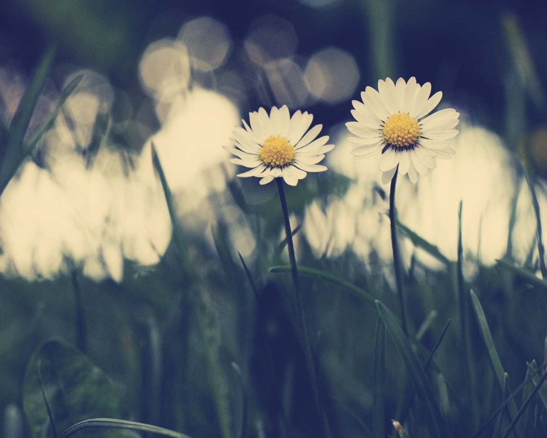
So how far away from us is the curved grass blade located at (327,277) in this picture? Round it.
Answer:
About 15 centimeters.
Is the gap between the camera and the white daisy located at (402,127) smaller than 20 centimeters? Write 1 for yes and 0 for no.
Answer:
1
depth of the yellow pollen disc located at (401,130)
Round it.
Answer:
I'd say 13 centimeters.
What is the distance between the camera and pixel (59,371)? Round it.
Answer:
Its depth is about 16 centimeters.
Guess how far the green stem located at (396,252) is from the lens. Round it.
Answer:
The depth is 13 centimeters.
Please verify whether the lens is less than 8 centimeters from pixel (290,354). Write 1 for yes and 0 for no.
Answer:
0
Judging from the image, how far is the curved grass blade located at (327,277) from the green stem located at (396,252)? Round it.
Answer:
I'd say 2 centimeters.
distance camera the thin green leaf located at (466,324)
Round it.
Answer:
The thin green leaf located at (466,324) sits about 15 centimeters away.
